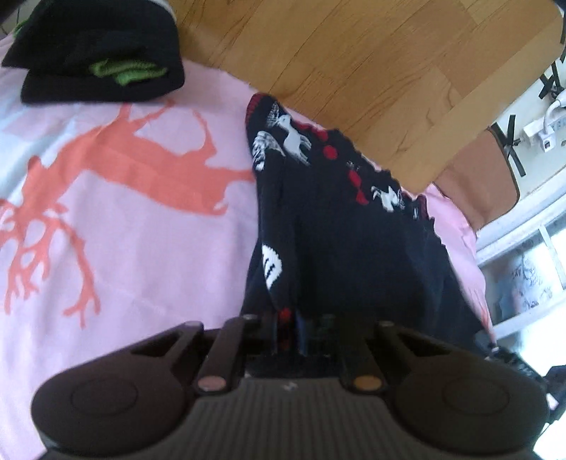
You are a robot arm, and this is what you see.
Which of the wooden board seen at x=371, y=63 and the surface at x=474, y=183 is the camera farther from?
My answer is the surface at x=474, y=183.
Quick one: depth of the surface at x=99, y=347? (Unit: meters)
Around 0.099 meters.
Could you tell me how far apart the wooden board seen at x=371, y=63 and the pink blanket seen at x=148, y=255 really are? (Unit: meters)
About 0.379 meters, straight-line.
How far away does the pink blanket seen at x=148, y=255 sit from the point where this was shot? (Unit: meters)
Roughly 0.139 meters.
